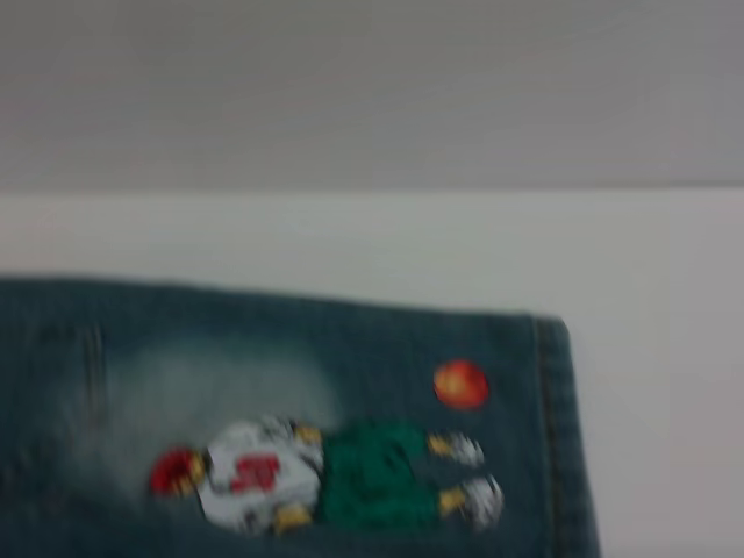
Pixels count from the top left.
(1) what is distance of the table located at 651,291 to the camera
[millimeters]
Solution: About 406mm from the camera.
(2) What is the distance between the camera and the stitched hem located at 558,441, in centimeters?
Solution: I'd estimate 33.5cm.
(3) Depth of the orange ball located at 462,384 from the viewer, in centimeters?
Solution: About 36.2cm.
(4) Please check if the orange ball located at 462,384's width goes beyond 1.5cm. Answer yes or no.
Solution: yes
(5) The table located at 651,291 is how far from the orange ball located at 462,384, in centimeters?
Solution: I'd say 13.0cm.
